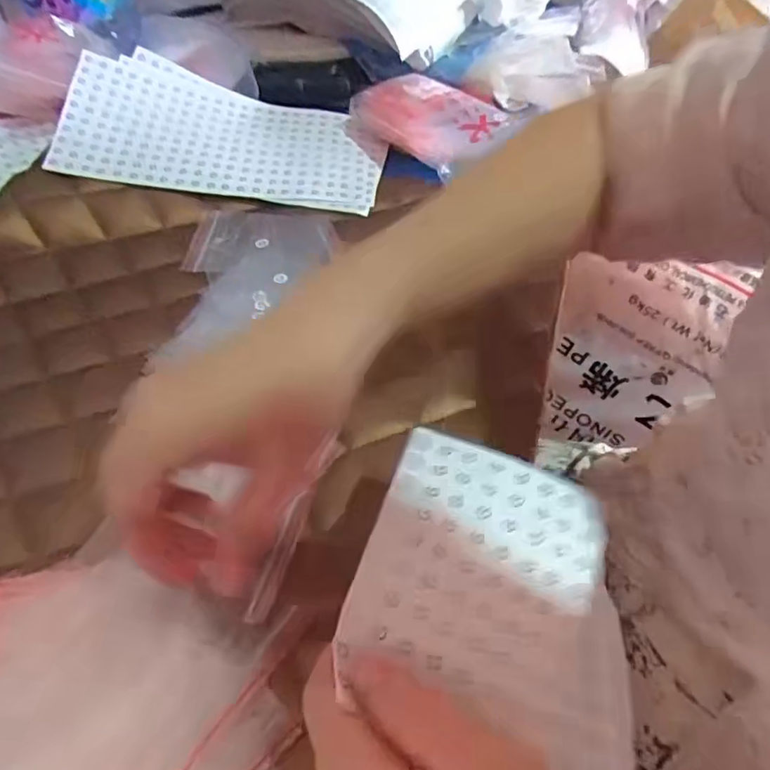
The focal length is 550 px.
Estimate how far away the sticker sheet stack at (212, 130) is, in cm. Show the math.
Endpoints: (60, 115), (381, 169)
Actual size ≈ 27.1 cm
Size in the image = √((381 - 60)² + (169 - 115)²) = 326 px
Depth = focal length × actual size / size in the image = 550 × 27.1 / 326 = 45.7 cm
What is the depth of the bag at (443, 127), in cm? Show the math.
Endpoints: (349, 104), (517, 128)
Actual size ≈ 14.3 cm
Size in the image = √((517 - 349)² + (128 - 104)²) = 170 px
Depth = focal length × actual size / size in the image = 550 × 14.3 / 170 = 46.3 cm
